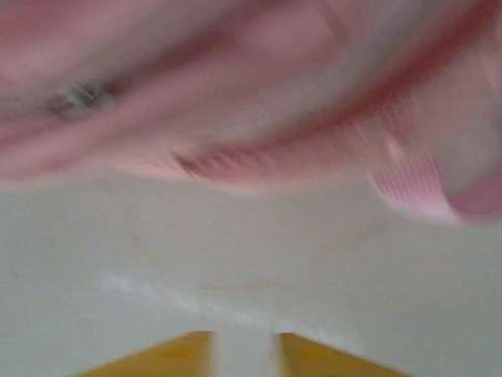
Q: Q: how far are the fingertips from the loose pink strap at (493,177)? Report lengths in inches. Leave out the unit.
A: 4.5
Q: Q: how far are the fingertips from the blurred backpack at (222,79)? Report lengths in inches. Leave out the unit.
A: 4.0
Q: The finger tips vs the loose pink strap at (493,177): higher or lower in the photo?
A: lower
